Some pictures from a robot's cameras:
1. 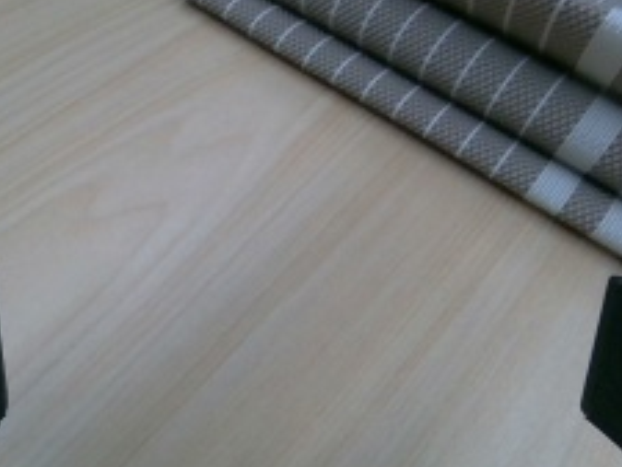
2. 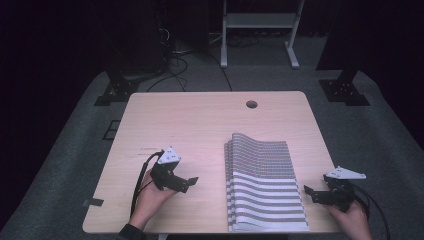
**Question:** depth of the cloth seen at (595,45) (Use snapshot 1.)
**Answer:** 18.4 cm

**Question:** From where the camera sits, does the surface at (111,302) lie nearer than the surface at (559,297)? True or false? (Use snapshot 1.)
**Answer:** True

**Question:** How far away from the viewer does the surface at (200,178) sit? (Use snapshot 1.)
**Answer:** 19.2 cm

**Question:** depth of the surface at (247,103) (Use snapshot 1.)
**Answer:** 21.5 cm

